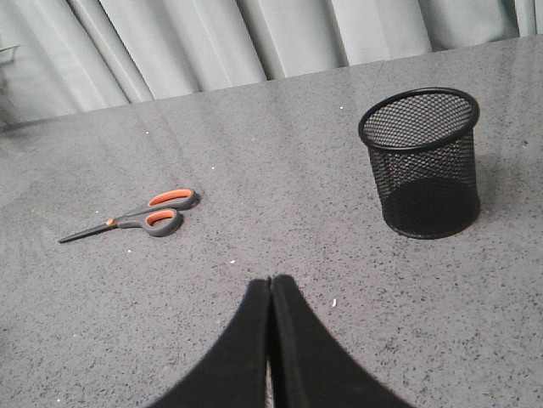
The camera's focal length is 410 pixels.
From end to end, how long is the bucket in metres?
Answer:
About 0.126 m, I think.
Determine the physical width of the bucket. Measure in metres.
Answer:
That'd be about 0.077 m.
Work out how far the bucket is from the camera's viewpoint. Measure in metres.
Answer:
The bucket sits about 0.302 m away.
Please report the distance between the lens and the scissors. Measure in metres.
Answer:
The camera is 0.525 m from the scissors.
